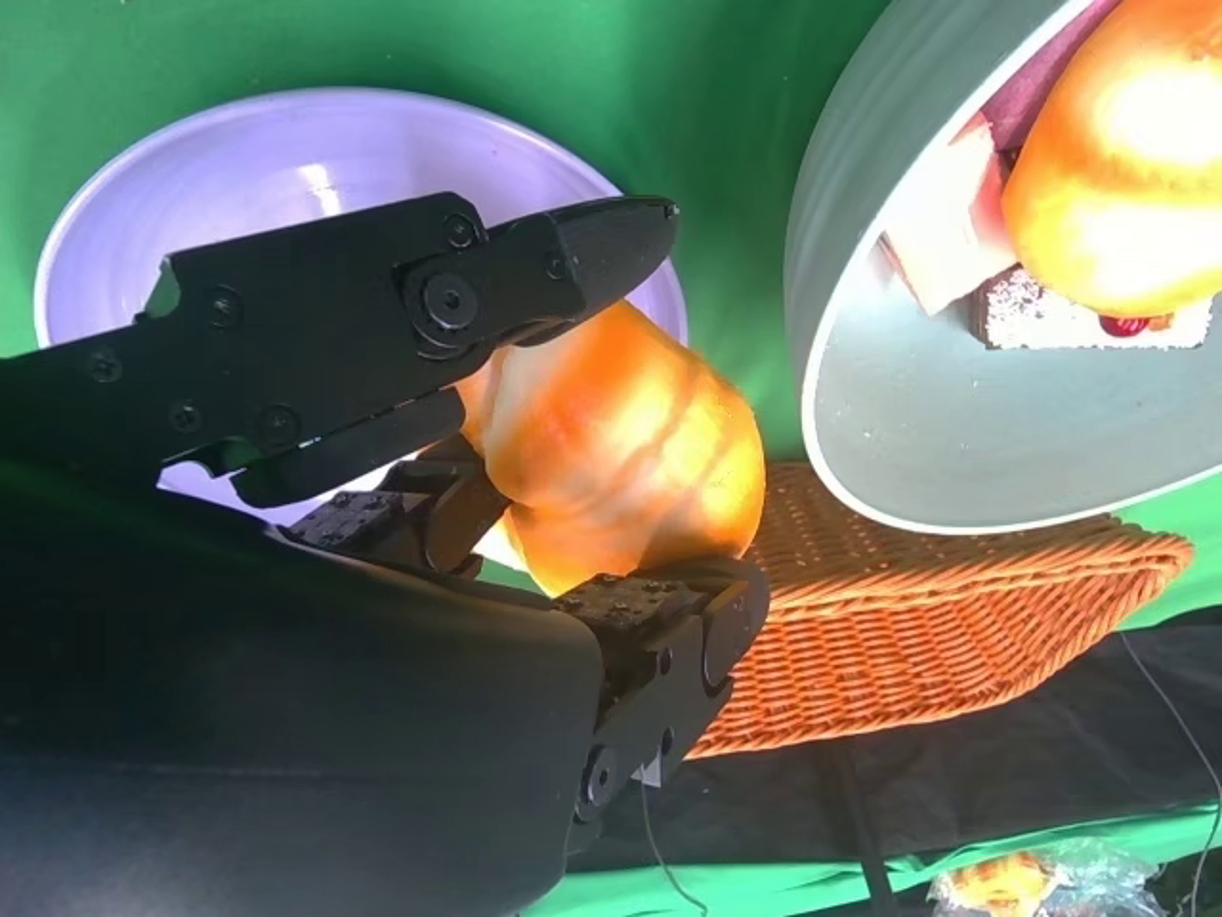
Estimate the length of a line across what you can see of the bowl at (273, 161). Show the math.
Physical span ~ 12.2 cm
Edges: (42, 250), (516, 124)
Apparent span = sqrt((516 - 42)**2 + (250 - 124)**2) = 490 px
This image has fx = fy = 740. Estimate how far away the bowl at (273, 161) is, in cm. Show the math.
Depth = focal length * physical span / apparent span = 740 * 12.2 / 490 = 18.4 cm
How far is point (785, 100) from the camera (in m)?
0.211
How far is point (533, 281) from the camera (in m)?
0.089
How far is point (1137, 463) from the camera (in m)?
0.251
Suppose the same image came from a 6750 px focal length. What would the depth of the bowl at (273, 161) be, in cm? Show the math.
Depth = focal length * physical span / apparent span = 6750 * 12.2 / 490 = 168.1 cm
